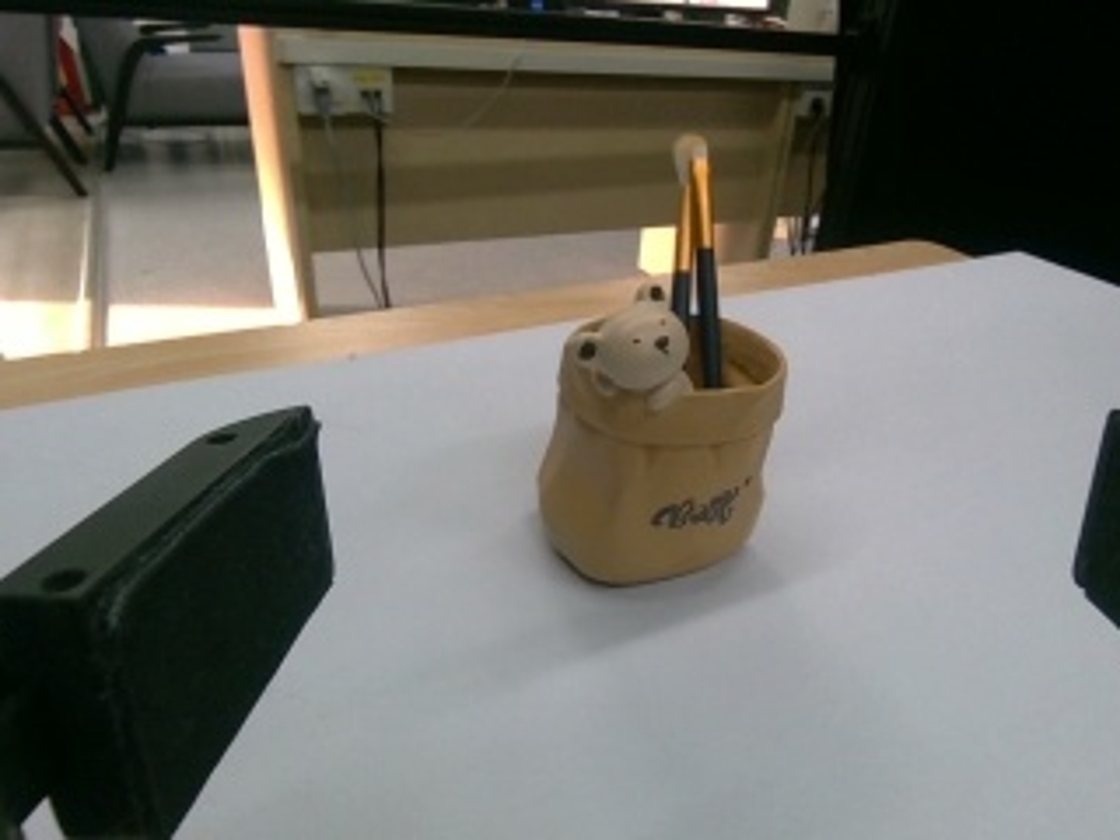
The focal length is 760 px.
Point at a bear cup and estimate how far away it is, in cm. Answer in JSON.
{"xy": [652, 470], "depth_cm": 24.5}
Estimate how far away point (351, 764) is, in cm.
20.2
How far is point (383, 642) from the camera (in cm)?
23.9
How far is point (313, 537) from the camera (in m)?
0.084
